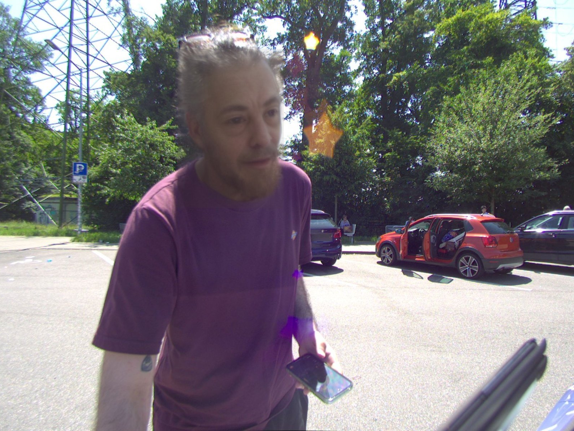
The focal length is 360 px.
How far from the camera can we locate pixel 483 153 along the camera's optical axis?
15.6 metres

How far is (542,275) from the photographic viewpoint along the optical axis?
8077mm

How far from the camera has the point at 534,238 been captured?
9151mm

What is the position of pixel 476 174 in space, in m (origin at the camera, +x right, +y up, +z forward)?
(10.61, 2.04, 17.42)

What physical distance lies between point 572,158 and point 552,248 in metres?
13.8

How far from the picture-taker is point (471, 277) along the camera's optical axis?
7954 millimetres

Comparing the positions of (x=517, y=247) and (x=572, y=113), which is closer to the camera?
(x=517, y=247)

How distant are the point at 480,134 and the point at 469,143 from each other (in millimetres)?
808

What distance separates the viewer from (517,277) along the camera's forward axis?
25.8 feet

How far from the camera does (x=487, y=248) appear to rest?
25.2 feet

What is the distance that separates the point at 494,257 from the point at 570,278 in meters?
2.03

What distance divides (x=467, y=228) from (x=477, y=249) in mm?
572

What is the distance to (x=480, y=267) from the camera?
25.5ft

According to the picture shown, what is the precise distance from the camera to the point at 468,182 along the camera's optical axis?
1683cm

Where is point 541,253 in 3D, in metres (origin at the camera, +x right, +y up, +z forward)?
(7.32, -0.97, 9.03)

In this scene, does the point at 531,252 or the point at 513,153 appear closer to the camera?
the point at 531,252

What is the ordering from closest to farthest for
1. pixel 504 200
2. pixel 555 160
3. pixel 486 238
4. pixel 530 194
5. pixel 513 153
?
pixel 486 238 → pixel 513 153 → pixel 530 194 → pixel 555 160 → pixel 504 200

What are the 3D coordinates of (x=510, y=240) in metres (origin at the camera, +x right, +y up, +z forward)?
(5.51, -0.55, 7.73)

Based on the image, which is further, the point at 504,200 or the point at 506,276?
the point at 504,200

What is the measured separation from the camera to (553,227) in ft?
32.7

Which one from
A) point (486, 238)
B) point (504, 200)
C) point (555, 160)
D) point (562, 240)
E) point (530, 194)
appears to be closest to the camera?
point (486, 238)

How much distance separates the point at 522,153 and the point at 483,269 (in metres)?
9.70

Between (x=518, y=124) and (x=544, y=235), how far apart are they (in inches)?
447
